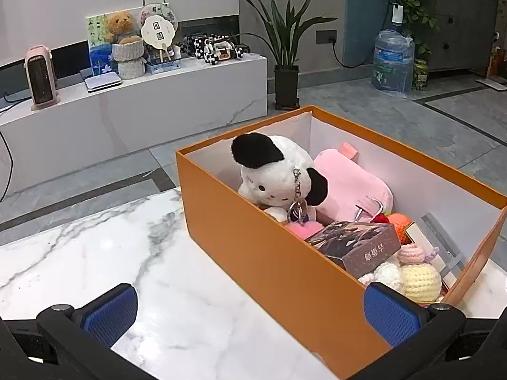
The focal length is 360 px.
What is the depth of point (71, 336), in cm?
7.8
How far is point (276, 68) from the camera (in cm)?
172.5
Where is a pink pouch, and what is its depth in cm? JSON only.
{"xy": [351, 180], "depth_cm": 41.7}
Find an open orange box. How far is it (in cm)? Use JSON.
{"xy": [275, 265], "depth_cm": 29.1}
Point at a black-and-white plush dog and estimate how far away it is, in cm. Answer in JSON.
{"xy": [275, 175], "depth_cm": 34.0}
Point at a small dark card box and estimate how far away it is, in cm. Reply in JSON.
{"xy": [356, 246], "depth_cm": 25.9}
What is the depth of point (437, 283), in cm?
25.8
